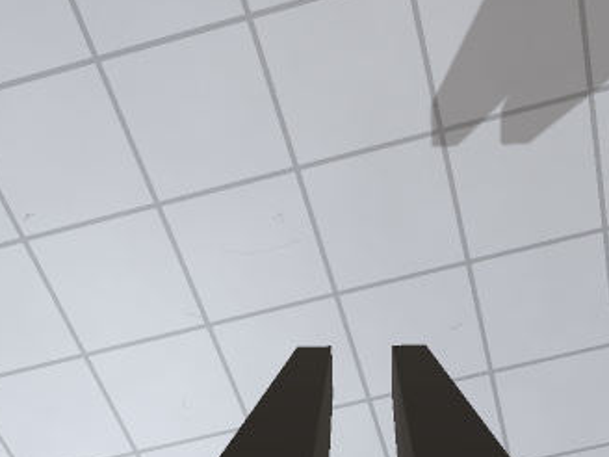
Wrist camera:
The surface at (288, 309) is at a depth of 173 mm.
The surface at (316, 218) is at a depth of 160 mm.
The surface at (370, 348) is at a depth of 177 mm.
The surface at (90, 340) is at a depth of 184 mm.
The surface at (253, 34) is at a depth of 140 mm.
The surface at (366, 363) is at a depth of 179 mm.
